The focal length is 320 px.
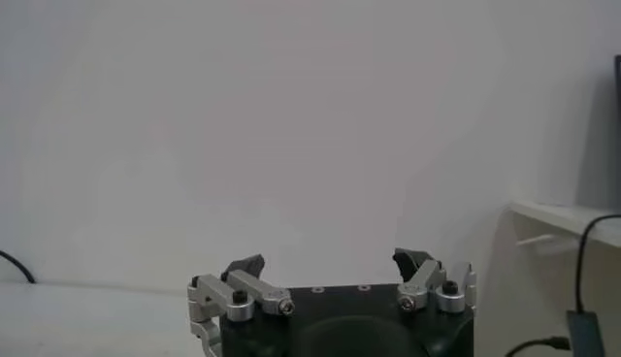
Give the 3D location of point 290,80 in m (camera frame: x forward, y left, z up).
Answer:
(0.517, 0.038, 0.164)

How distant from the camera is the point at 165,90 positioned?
1.688ft

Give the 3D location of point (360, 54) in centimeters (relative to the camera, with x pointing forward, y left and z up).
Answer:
(51.5, -7.4, 20.5)

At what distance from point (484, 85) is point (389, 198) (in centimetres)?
24.2

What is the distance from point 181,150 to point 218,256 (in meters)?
0.188

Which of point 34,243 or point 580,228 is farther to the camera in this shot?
point 34,243

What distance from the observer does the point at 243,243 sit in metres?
0.548

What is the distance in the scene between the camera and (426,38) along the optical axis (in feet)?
1.691

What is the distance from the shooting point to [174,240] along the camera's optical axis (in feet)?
1.783

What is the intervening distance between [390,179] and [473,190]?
145mm

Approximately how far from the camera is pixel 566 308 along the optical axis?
571 millimetres

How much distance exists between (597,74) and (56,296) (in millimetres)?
942

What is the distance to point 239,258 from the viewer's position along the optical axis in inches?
21.65

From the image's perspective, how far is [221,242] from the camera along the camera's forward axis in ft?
1.793

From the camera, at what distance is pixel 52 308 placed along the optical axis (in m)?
0.465

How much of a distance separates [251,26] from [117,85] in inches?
9.24

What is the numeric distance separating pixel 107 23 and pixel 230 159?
284 mm

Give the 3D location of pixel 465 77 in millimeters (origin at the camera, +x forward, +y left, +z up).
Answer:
(525, -248, 172)

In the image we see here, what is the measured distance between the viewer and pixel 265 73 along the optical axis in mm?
515

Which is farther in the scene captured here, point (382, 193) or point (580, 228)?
point (382, 193)

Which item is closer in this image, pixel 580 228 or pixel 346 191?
pixel 580 228
